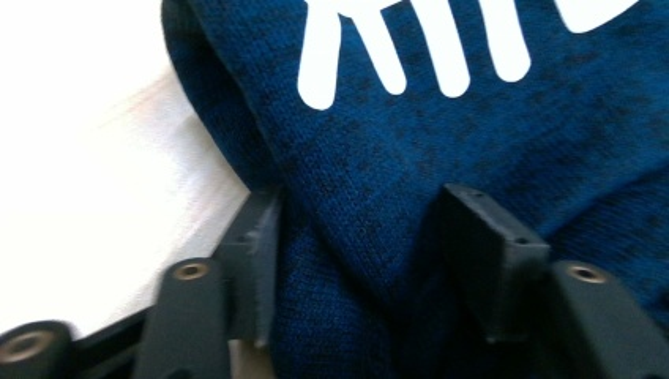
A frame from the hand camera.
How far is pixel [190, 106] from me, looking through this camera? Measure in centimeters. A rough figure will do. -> about 11 cm
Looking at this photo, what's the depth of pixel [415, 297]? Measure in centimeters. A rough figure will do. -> about 9 cm
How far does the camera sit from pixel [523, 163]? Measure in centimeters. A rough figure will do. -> about 12 cm
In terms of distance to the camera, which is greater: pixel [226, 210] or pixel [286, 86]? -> pixel [226, 210]
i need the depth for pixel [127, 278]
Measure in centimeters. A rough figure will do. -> about 10 cm
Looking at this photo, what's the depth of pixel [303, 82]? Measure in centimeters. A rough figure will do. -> about 9 cm
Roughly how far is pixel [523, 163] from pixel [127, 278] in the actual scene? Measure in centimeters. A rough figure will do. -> about 13 cm
